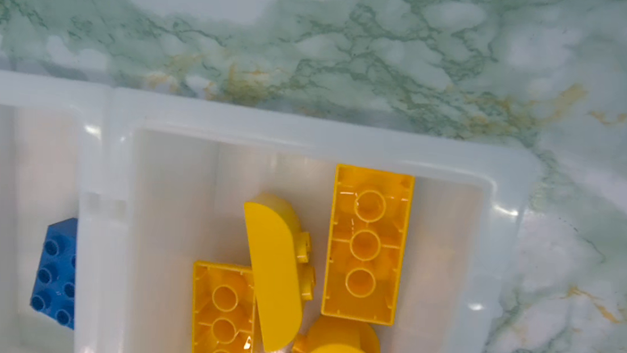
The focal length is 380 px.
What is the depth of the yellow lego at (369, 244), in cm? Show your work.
Actual size: about 3.1 cm
Endpoints: (329, 239), (403, 250)
Size in pixels = sqrt((403 - 329)^2 + (250 - 239)^2) = 75 px
Depth = focal length * actual size / size in pixels = 380 * 3.1 / 75 = 15.7 cm
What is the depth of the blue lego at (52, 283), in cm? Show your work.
Actual size: about 5.0 cm
Endpoints: (51, 317), (56, 223)
Size in pixels = sqrt((56 - 51)^2 + (317 - 223)^2) = 94 px
Depth = focal length * actual size / size in pixels = 380 * 5.0 / 94 = 20.2 cm
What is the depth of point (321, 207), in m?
0.186
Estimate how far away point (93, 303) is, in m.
0.132
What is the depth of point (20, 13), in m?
0.202
